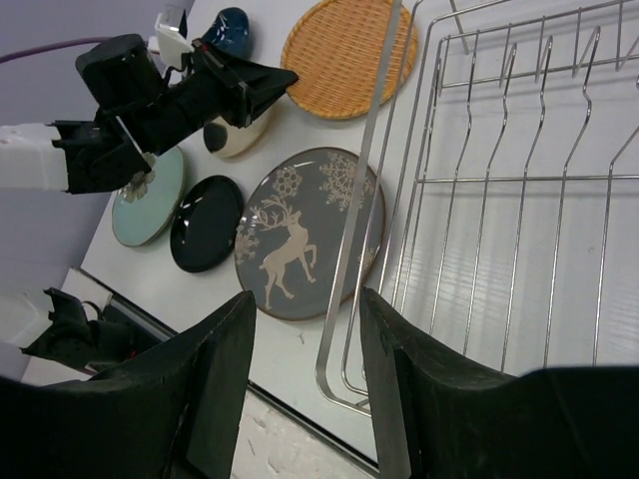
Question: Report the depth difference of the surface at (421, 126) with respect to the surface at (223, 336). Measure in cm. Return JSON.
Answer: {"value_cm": 34.3}

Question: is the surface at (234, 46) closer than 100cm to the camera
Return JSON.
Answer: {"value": true}

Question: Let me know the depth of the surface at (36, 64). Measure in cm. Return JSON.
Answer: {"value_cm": 68.4}

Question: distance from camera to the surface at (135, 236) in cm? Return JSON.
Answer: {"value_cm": 68.0}

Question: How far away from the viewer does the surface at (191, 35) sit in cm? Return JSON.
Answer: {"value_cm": 80.5}

